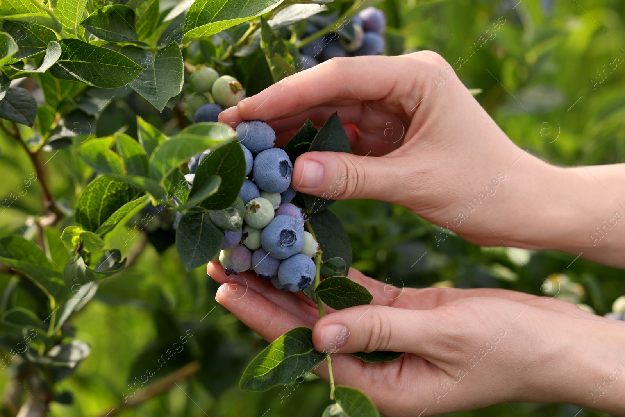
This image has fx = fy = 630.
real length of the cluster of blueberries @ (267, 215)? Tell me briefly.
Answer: Lengthwise, the cluster of blueberries @ (267, 215) comes in at around 6.0 centimeters.
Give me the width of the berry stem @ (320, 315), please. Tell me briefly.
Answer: The real-world width of the berry stem @ (320, 315) is close to 0.2 centimeters.
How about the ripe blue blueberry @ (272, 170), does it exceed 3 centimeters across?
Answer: No
